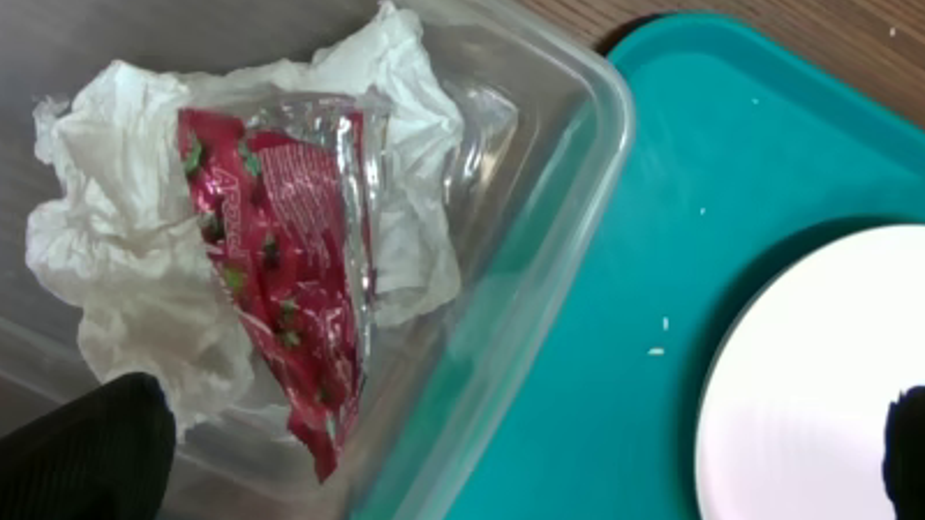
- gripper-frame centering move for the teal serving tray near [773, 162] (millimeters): right 106; down 77
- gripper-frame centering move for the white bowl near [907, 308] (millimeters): right 170; down 141
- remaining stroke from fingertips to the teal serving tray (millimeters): 223
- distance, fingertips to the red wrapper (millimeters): 164
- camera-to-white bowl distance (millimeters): 338
